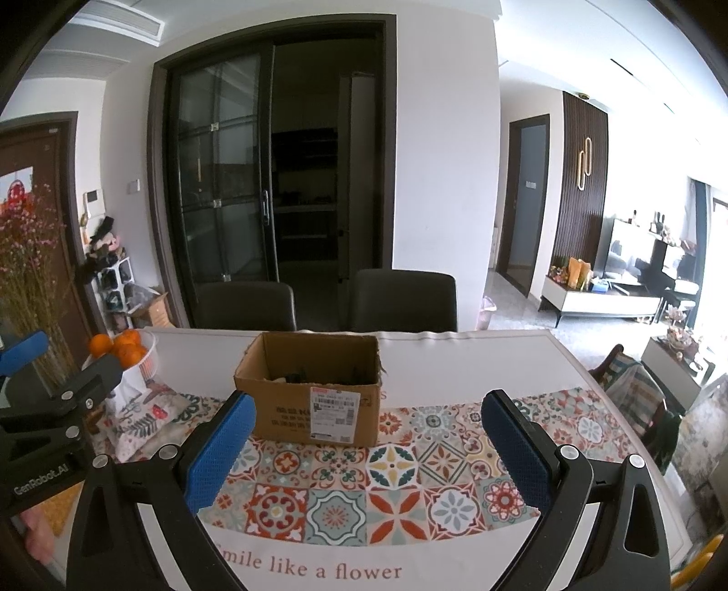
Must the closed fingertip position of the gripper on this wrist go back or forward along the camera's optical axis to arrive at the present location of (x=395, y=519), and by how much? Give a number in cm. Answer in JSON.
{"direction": "forward", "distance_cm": 21.2}

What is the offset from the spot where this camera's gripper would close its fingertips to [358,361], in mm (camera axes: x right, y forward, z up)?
(-19, 422, -59)

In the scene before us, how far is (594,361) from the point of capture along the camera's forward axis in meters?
1.765

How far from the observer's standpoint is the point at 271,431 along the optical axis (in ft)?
1.491

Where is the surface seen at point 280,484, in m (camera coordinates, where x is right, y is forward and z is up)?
(-0.147, 0.390, -0.286)

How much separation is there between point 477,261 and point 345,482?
1.522 m

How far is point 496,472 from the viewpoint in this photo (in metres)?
0.404

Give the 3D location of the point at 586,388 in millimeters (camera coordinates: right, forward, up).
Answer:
(585, 565, -200)

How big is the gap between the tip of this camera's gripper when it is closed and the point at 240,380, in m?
0.344

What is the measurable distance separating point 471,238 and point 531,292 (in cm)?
175.1

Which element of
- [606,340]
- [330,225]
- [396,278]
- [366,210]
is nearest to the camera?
[396,278]

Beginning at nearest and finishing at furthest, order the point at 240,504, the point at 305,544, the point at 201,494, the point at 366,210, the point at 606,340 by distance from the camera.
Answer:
the point at 201,494 → the point at 305,544 → the point at 240,504 → the point at 366,210 → the point at 606,340

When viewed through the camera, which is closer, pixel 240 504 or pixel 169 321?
pixel 240 504

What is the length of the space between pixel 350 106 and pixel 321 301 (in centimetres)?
172.2

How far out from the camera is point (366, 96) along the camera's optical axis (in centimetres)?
132.2

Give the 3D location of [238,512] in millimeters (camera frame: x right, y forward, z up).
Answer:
(-206, 329, -318)

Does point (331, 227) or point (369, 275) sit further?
point (331, 227)

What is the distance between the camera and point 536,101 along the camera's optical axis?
6.597 ft

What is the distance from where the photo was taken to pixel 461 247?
5.142 feet

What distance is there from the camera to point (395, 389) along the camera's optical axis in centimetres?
61.3

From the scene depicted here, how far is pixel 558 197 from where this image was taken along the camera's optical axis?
2089 mm

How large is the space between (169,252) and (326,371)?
5.625 feet

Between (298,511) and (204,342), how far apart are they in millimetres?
605

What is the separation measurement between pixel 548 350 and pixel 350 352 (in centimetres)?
61.9

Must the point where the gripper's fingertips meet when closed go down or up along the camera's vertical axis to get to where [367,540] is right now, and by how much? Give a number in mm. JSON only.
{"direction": "down", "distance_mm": 294}

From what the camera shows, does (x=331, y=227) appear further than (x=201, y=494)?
Yes

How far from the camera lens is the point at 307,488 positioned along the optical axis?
0.390 meters
